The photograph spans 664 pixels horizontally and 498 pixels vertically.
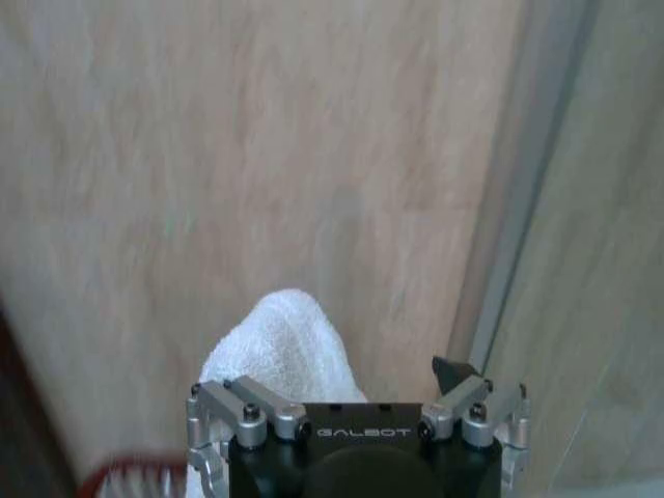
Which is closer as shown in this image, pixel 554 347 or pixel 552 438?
pixel 554 347

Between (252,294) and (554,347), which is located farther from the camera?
(554,347)

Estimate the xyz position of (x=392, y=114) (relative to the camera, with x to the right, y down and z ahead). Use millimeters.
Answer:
(53, -98, 313)

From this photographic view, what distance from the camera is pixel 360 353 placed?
43.0 centimetres

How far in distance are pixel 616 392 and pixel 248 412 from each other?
65.0 centimetres

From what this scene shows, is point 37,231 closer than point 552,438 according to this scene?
Yes

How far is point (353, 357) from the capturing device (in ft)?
1.42

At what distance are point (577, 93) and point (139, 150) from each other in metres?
0.42

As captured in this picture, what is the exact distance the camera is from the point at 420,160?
13.20 inches

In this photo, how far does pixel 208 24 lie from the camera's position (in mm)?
262

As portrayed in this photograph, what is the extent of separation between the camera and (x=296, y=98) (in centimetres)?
29.4

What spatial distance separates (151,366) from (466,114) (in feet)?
1.32

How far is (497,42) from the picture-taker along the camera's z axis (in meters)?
0.30

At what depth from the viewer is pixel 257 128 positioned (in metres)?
0.30

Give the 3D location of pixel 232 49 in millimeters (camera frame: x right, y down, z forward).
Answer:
(-83, -125, 271)

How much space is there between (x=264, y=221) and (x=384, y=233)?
0.417 feet

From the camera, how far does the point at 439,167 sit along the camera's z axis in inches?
13.47

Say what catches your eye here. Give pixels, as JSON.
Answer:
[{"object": "towel", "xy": [281, 341]}]
